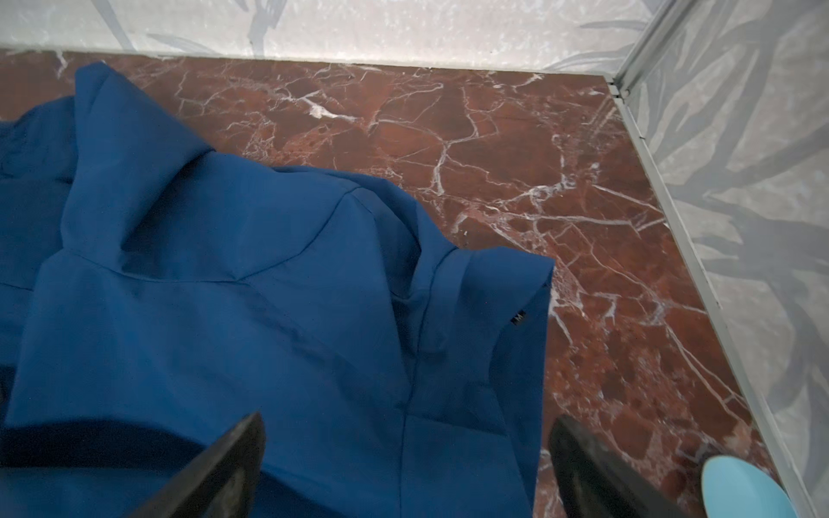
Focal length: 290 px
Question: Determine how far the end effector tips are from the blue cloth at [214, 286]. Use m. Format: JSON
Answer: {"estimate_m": 0.177}

